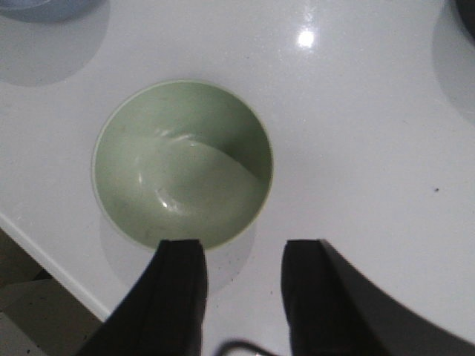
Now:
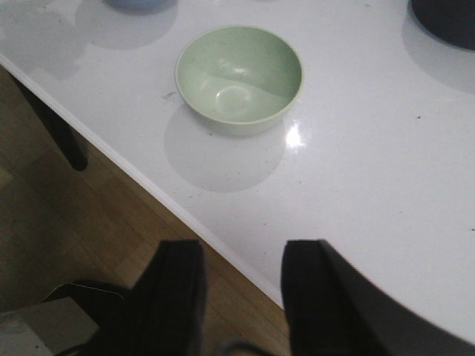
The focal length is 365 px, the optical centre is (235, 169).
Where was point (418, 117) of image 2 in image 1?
[436, 190]
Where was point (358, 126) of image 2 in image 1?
[352, 203]
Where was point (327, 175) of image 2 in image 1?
hidden
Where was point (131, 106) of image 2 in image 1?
[53, 181]
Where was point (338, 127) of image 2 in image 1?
[325, 206]
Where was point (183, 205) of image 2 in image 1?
hidden
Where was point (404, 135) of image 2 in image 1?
[413, 215]
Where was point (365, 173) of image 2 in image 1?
hidden
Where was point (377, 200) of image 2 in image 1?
hidden
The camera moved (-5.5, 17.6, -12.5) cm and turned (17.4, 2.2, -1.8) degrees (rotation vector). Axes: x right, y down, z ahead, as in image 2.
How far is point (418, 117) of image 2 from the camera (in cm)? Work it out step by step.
Same point in image 1: (436, 190)
Lens distortion: small
Corrected for the turn = (436, 190) rotated by (-17.4, -2.2, 1.8) degrees = (429, 312)
Shift in y = 312 - 117 = 195 px
Pixels from centre = 312 - 169 = 143 px
Depth = (focal length × move down - pixels from centre × move ahead) / shift = (365 × 17.6 - 143 × (-12.5)) / 195 = (6424 - (-1787.5)) / 195 = 8211.5 / 195 = 42.1 cm
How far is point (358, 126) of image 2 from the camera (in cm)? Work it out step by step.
Same point in image 1: (352, 203)
Lens distortion: small
Corrected for the turn = (352, 203) rotated by (-17.4, -2.2, 1.8) degrees = (342, 325)
Shift in y = 325 - 126 = 199 px
Pixels from centre = 325 - 169 = 156 px
Depth = (focal length × move down - pixels from centre × move ahead) / shift = (365 × 17.6 - 156 × (-12.5)) / 199 = (6424 - (-1950)) / 199 = 8374 / 199 = 42.1 cm
